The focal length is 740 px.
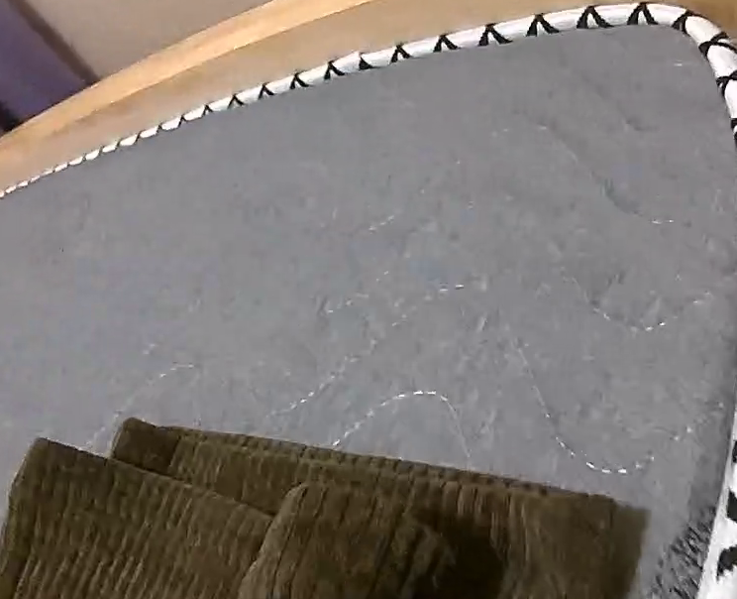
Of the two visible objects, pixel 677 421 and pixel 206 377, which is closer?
pixel 677 421

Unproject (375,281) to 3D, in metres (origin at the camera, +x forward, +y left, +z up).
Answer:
(0.362, -0.004, 0.009)

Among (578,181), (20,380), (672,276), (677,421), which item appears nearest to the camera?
(677,421)

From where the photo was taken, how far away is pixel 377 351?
0.327m

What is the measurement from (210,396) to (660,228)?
0.229 meters

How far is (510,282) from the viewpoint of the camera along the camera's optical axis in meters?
0.315

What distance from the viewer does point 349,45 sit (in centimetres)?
53.6

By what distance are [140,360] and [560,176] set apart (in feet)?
0.851

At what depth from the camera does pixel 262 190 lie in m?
0.491

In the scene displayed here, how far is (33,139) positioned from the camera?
0.810 meters

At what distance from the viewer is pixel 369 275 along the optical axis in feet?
1.206

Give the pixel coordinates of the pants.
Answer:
[152,557]

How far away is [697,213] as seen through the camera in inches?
11.24

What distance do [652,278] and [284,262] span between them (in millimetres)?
210

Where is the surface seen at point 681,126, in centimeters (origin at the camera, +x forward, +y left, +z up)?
(32.5, -14.6, 8.7)

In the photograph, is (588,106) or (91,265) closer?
(588,106)

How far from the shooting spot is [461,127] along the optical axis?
41.9 cm

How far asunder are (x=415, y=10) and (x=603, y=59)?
0.491ft
